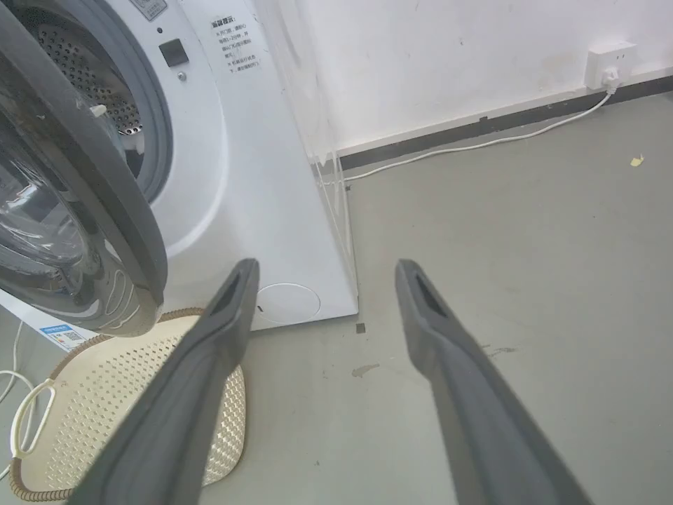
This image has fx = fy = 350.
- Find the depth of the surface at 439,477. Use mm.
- 437 mm
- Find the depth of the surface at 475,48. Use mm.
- 810 mm
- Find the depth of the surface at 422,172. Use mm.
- 913 mm
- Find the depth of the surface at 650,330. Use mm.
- 501 mm
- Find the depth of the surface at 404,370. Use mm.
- 547 mm
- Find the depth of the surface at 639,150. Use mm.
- 764 mm
